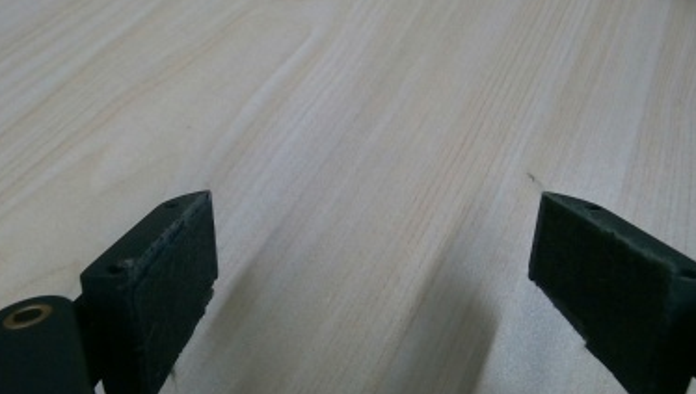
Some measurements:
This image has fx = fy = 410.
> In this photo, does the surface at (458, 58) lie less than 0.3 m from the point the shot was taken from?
yes
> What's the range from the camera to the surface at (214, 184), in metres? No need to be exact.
0.13
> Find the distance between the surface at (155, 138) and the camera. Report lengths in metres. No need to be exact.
0.13
